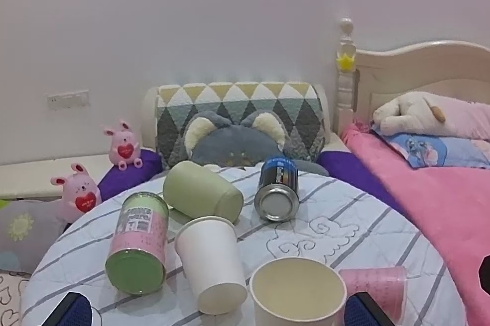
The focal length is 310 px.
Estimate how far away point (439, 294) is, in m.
0.276
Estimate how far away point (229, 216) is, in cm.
42.9
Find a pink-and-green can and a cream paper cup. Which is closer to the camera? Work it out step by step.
Pink-and-green can: pixel (135, 262), depth ≈ 30.4 cm
Cream paper cup: pixel (298, 295), depth ≈ 24.1 cm
Compare the depths: 24.1 < 30.4
Answer: cream paper cup
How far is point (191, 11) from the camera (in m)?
1.090
